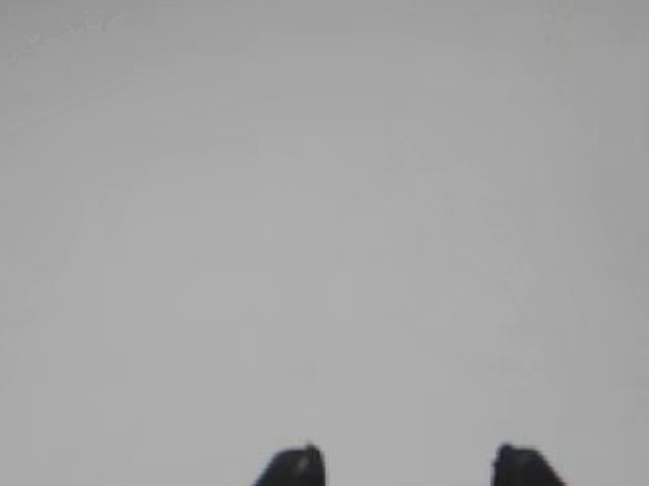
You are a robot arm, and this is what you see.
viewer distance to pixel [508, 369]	414 mm
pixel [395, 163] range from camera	518 mm
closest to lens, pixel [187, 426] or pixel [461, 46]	pixel [187, 426]
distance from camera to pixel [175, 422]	403 mm
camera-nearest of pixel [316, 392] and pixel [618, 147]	pixel [316, 392]
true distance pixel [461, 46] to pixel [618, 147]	129 mm
